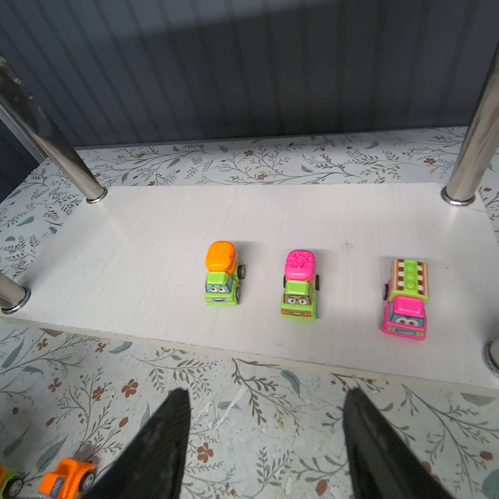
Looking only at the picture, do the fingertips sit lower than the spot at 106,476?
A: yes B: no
B: no
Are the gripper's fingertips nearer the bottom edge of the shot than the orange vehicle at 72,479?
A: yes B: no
B: no
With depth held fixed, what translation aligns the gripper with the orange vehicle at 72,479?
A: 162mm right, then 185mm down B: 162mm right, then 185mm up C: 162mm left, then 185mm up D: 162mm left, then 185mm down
D: 162mm left, then 185mm down
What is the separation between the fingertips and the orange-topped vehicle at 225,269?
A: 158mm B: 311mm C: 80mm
A: 158mm
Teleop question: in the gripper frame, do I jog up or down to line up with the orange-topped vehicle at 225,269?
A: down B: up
A: down
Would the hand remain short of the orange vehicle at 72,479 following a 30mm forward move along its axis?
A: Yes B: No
A: Yes
